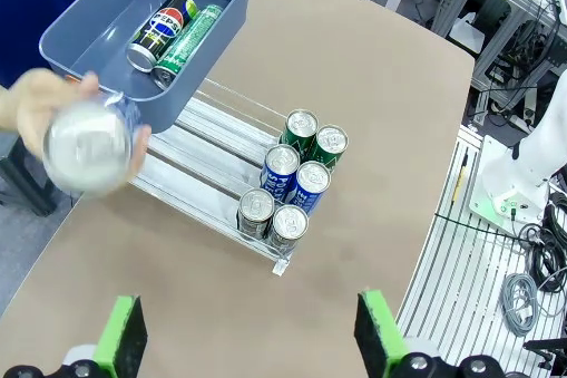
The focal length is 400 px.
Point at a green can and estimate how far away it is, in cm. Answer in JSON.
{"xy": [332, 139], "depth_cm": 61.7}
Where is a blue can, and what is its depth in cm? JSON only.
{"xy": [280, 166], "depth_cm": 58.9}
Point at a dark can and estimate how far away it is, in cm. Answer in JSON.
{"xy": [174, 16], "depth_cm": 50.9}
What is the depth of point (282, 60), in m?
0.852
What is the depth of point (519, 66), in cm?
183.3
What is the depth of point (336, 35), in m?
0.903
